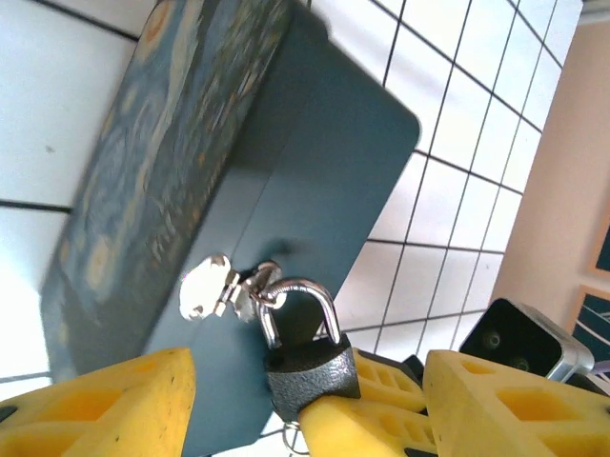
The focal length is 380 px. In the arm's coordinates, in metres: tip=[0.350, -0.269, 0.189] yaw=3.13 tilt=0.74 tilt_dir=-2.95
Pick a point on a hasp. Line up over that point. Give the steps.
Hasp: at (238, 286)
Where the gripper would land: (219, 301)
Gap right in the image ≈ 0.006 m
Gap up in the image ≈ 0.004 m
Image right, in the arm's axes = (cos(yaw), sin(yaw)) = (cos(3.13), sin(3.13)) = (-1.000, 0.012)
Image up, in the arm's axes = (-sin(yaw), cos(yaw)) = (-0.012, -1.000)
Move = gap right × image right + gap up × image up = 0.006 × (-1.000, 0.012) + 0.004 × (-0.012, -1.000) = (-0.006, -0.004) m
Goal = tip + move = (0.350, -0.269) + (-0.006, -0.004) = (0.344, -0.273) m
Length of the move = √((-0.006)² + (-0.004)²) = 0.007 m
Lined up already (within 0.02 m)? 0.007 < 0.02, so yes
